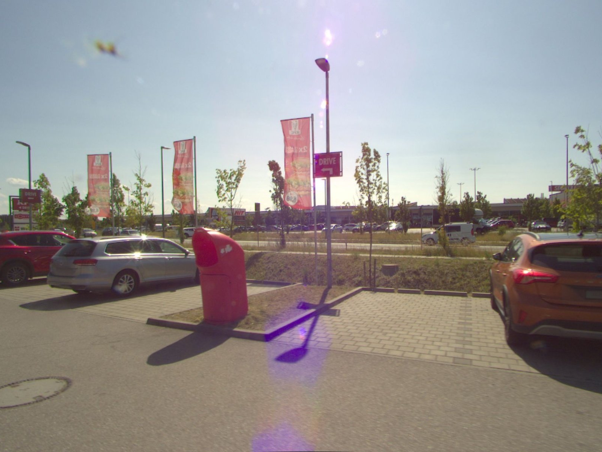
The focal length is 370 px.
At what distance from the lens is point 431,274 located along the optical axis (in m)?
15.4

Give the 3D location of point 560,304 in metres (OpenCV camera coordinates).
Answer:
(3.03, 0.87, 4.25)

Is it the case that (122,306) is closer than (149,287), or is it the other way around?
(122,306)

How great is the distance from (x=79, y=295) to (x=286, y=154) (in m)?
10.1

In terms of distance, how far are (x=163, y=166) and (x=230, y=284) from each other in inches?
919

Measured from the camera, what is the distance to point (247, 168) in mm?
17925

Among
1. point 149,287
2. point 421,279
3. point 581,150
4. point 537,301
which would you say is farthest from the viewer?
point 421,279

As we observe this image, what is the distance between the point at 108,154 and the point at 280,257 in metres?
13.5

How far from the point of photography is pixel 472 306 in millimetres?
7768

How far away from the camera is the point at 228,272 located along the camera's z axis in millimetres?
5933

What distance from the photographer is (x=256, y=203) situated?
2777 centimetres

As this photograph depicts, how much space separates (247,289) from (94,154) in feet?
74.3

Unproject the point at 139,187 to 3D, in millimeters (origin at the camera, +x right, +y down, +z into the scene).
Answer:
(-9286, -2128, 21420)

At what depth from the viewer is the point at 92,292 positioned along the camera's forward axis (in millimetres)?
9802

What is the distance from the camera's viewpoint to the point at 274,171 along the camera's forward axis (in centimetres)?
2665

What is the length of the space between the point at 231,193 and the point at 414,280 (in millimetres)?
9119

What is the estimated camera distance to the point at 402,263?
16.7m

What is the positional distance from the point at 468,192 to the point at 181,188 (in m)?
36.6

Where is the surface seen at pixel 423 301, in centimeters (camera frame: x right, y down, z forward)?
(275, 164, 826)

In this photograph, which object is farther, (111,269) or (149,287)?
(149,287)

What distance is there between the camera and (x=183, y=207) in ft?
67.5

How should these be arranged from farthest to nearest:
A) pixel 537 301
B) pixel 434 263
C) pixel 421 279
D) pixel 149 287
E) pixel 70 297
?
pixel 434 263
pixel 421 279
pixel 149 287
pixel 70 297
pixel 537 301

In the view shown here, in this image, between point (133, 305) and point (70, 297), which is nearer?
point (133, 305)
